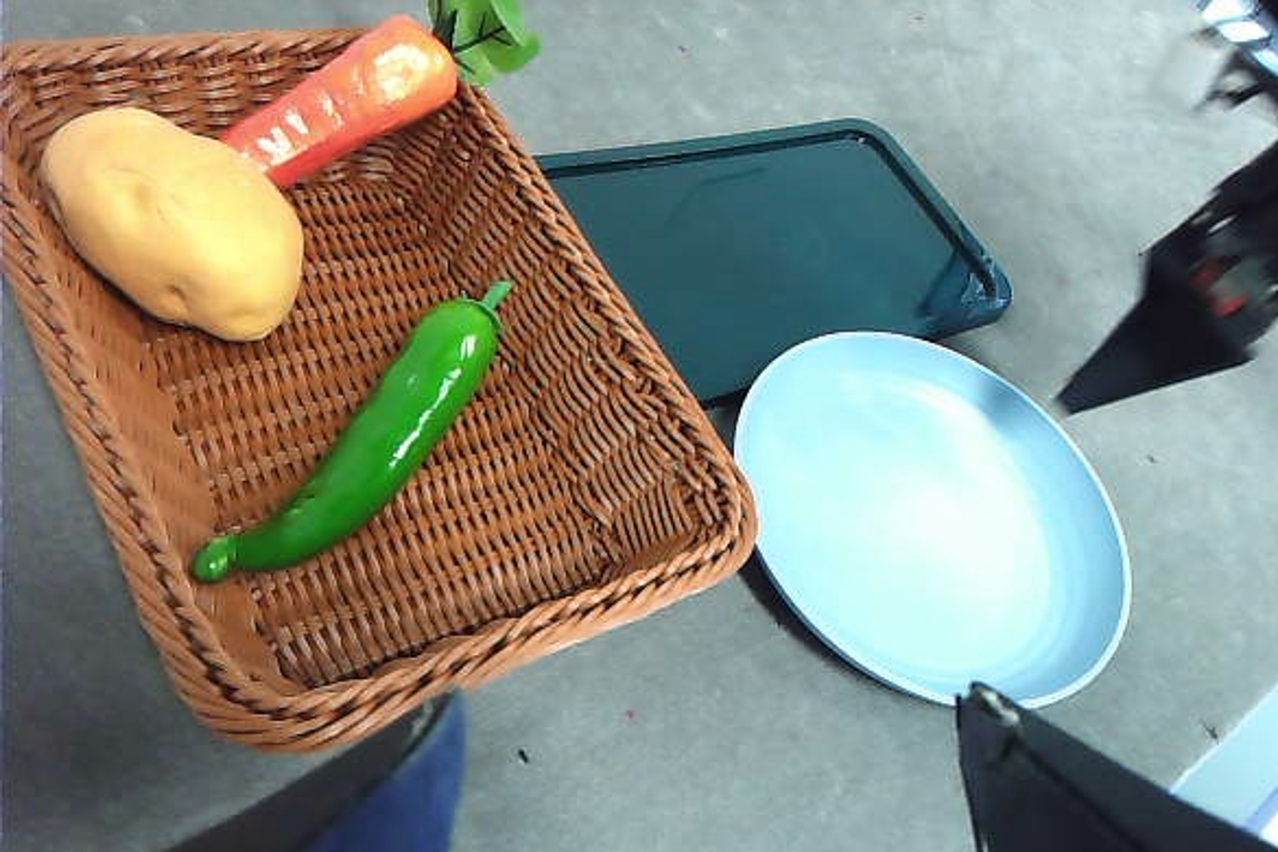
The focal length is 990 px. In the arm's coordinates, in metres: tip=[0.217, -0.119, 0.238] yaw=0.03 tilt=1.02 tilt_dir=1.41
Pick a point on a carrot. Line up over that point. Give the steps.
Carrot: pixel (396, 75)
Where the gripper would land: below the picture
Offset right in the picture ≈ -0.096 m
Offset up in the picture ≈ 0.344 m
Picture right, in the arm's axes = (cos(yaw), sin(yaw)) = (cos(0.03), sin(0.03)) = (1.000, 0.030)
Picture up, in the arm's axes = (-sin(yaw), cos(yaw)) = (-0.030, 1.000)
Move = offset right × picture right + offset up × picture up = -0.096 × (1.000, 0.030) + 0.344 × (-0.030, 1.000) = (-0.106, 0.341) m
New position = tip + move = (0.217, -0.119) + (-0.106, 0.341) = (0.111, 0.222) m
Distance to move = √((-0.106)² + 0.341²) = 0.357 m
Already lined up (within 0.02 m)? 0.357 ≥ 0.02, so no
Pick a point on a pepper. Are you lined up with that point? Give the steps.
Pepper: pixel (433, 376)
Where the gripper would land: below the picture
Offset right in the picture ≈ -0.057 m
Offset up in the picture ≈ 0.210 m
Picture right, in the arm's axes = (cos(yaw), sin(yaw)) = (cos(0.03), sin(0.03)) = (1.000, 0.030)
Picture up, in the arm's axes = (-sin(yaw), cos(yaw)) = (-0.030, 1.000)
Move = offset right × picture right + offset up × picture up = -0.057 × (1.000, 0.030) + 0.210 × (-0.030, 1.000) = (-0.063, 0.208) m
New position = tip + move = (0.217, -0.119) + (-0.063, 0.208) = (0.154, 0.089) m
Distance to move = √((-0.063)² + 0.208²) = 0.217 m
Lined up (within 0.02 m)? 0.217 ≥ 0.02, so no
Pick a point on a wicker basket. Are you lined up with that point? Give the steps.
Wicker basket: pixel (584, 497)
Where the gripper would land: below the picture
Offset right in the picture ≈ 0.007 m
Offset up in the picture ≈ 0.193 m
Picture right, in the arm's axes = (cos(yaw), sin(yaw)) = (cos(0.03), sin(0.03)) = (1.000, 0.030)
Picture up, in the arm's axes = (-sin(yaw), cos(yaw)) = (-0.030, 1.000)
Move = offset right × picture right + offset up × picture up = 0.007 × (1.000, 0.030) + 0.193 × (-0.030, 1.000) = (0.001, 0.193) m
New position = tip + move = (0.217, -0.119) + (0.001, 0.193) = (0.218, 0.074) m
Distance to move = √(0.001² + 0.193²) = 0.193 m
Lined up (within 0.02 m)? 0.193 ≥ 0.02, so no
